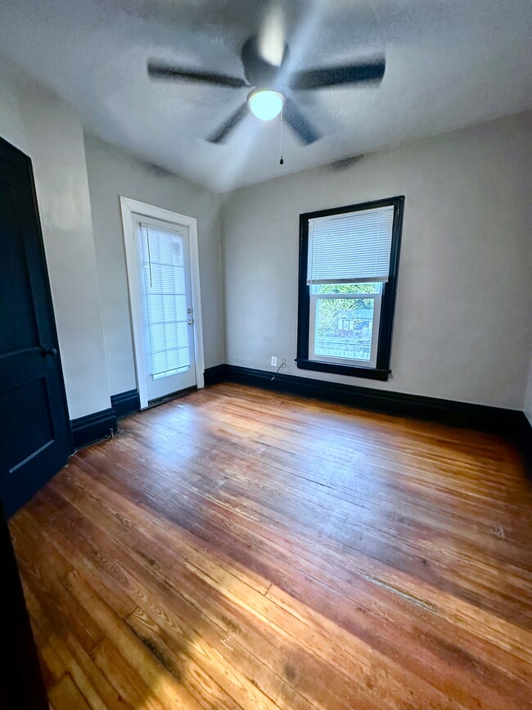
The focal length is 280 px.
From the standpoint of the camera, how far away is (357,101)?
2.06m

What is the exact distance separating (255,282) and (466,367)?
263cm

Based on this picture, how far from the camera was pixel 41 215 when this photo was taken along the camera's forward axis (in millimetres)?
1986

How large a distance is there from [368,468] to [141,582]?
5.26 feet

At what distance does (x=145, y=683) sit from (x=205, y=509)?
783 mm

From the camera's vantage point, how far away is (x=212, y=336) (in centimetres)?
409

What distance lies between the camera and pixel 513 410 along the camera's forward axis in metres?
2.51

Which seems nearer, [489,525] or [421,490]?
[489,525]

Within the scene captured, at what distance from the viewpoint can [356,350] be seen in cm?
321

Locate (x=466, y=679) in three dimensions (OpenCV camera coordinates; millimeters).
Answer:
(679, 1095, 937)

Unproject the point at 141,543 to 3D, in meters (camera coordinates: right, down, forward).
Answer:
(-0.66, 0.99, 1.46)

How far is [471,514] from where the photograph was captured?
165 centimetres

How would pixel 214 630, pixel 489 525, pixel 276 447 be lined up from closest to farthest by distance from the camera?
pixel 214 630, pixel 489 525, pixel 276 447

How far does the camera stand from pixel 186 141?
2600 millimetres

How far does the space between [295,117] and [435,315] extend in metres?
2.15

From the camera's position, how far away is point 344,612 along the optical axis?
1144 mm

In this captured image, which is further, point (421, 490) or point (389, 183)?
point (389, 183)

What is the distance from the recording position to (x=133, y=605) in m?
1.16

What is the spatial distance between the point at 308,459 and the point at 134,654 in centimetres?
149

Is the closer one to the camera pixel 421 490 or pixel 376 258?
pixel 421 490

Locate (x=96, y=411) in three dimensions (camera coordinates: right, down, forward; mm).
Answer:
(-1517, 505, 2477)

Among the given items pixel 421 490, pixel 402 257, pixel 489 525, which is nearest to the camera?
pixel 489 525

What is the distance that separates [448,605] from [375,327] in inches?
93.0
